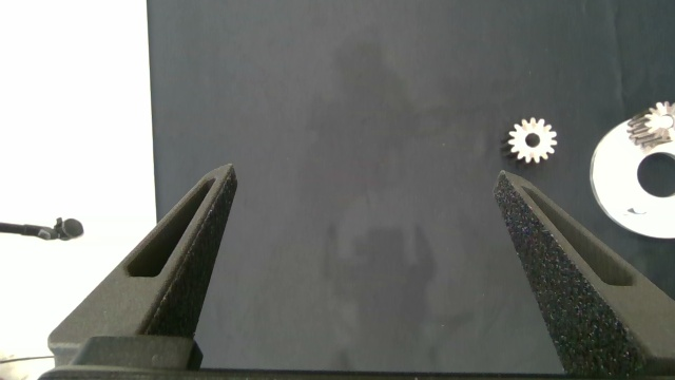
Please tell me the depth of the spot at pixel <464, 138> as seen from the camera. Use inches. Around 17 inches
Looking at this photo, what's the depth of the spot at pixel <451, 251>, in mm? Around 413 millimeters
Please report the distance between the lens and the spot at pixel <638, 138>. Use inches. Around 15 inches
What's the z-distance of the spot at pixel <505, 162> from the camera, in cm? Around 41 centimeters
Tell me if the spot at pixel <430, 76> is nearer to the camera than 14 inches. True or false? False
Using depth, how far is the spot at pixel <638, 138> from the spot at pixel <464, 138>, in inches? Around 7 inches
